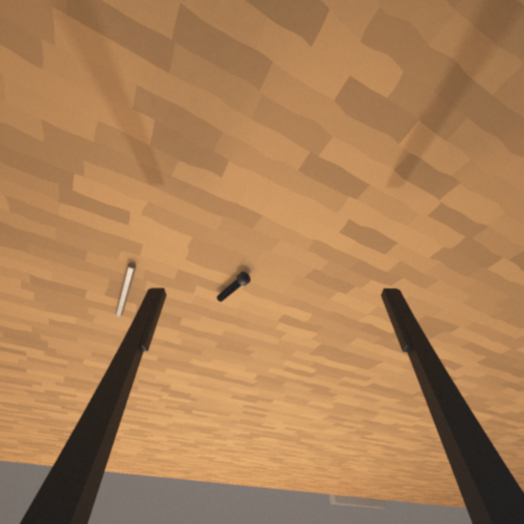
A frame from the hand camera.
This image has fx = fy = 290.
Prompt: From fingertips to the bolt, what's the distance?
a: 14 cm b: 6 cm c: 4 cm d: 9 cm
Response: b

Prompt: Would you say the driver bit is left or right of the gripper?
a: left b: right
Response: a

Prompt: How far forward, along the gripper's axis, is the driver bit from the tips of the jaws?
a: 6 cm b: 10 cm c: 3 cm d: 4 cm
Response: d

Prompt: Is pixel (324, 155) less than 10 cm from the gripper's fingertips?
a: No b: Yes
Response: b

